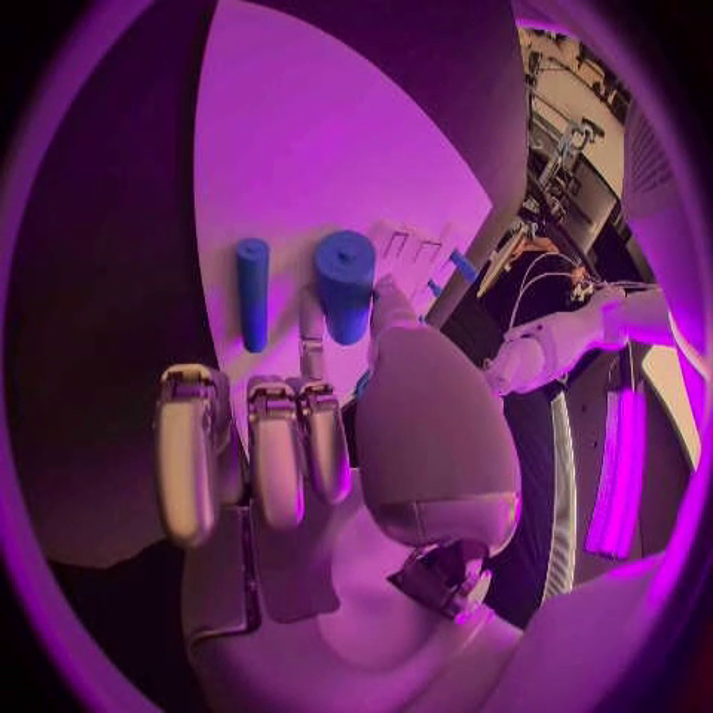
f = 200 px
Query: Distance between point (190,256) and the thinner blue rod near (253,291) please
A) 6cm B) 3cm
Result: B
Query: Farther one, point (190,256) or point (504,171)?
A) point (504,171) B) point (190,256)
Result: A
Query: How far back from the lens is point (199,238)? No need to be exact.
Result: 6cm
